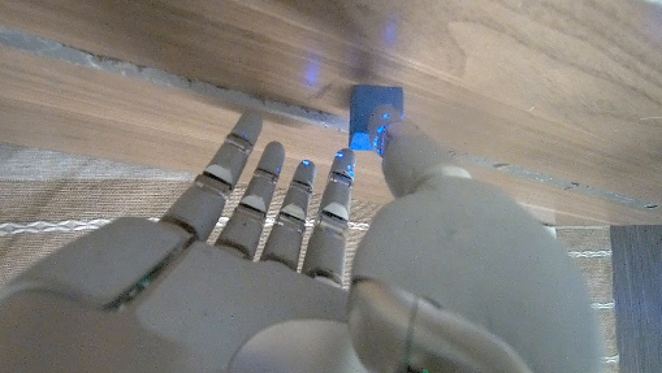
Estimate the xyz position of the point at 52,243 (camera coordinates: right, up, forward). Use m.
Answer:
(-0.331, -0.063, 0.312)

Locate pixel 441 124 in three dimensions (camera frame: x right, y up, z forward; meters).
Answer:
(0.068, 0.036, 0.192)

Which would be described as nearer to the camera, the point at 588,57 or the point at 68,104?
the point at 588,57

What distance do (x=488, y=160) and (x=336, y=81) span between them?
6.71 inches

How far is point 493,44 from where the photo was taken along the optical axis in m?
0.122

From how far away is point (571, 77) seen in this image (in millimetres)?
141

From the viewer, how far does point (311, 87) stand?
156 millimetres

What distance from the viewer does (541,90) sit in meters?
0.152

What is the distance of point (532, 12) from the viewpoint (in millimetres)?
106

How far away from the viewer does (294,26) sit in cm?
11.4

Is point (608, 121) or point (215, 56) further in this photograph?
point (608, 121)

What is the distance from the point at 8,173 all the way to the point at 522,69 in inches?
19.33

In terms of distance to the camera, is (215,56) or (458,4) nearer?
(458,4)

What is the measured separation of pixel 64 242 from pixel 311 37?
0.388 metres

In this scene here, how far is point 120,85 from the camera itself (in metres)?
0.161

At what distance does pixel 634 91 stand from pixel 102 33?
0.241 m

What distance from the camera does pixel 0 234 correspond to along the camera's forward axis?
0.292 meters

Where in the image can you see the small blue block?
(376, 116)
